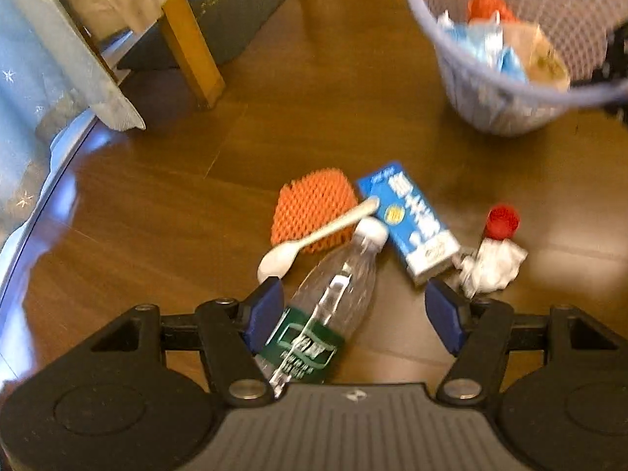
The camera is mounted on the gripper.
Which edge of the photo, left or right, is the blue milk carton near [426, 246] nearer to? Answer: Right
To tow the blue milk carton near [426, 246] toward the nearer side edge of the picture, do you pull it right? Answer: Yes
